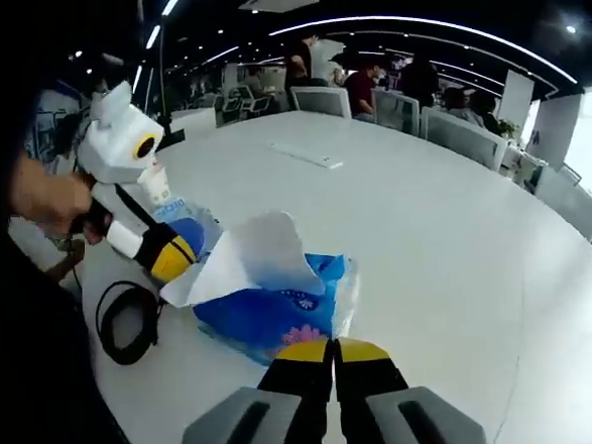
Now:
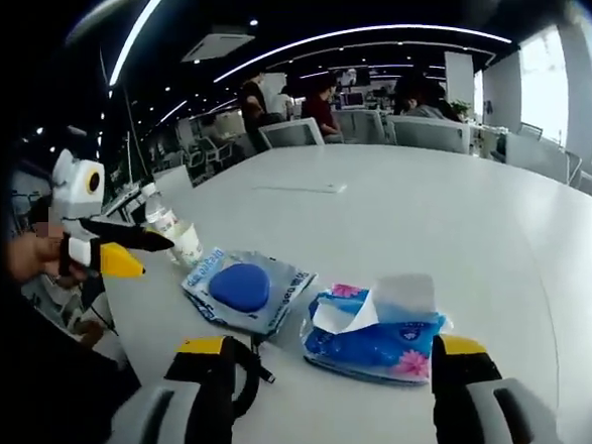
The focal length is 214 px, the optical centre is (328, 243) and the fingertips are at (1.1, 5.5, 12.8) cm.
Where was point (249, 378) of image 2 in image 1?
[144, 330]
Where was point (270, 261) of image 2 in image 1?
[214, 223]
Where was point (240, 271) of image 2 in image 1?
[185, 225]
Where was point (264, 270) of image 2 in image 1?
[204, 230]
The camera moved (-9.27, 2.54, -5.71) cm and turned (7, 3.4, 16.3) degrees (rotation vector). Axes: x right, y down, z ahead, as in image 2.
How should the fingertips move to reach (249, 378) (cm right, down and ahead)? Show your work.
In image 1: (144, 330)
Lens distortion: too large to triangulate
Depth by eye ≈ 19.2 cm
Right of the camera ≈ -8.8 cm
Down from the camera ≈ 15.2 cm
From the fingertips = (right, down, depth) - fingertips = (-8.8, 15.2, 19.2) - (1.1, 5.5, 12.8) = (-9.9, 9.7, 6.4) cm
Between the fingers? no
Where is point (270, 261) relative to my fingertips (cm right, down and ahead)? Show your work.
In image 1: (214, 223)
Lens distortion: too large to triangulate
Depth by eye ≈ 33.7 cm
Right of the camera ≈ -9.3 cm
Down from the camera ≈ 3.1 cm
From the fingertips = (right, down, depth) - fingertips = (-9.3, 3.1, 33.7) - (1.1, 5.5, 12.8) = (-10.4, -2.4, 20.9) cm
Between the fingers? no
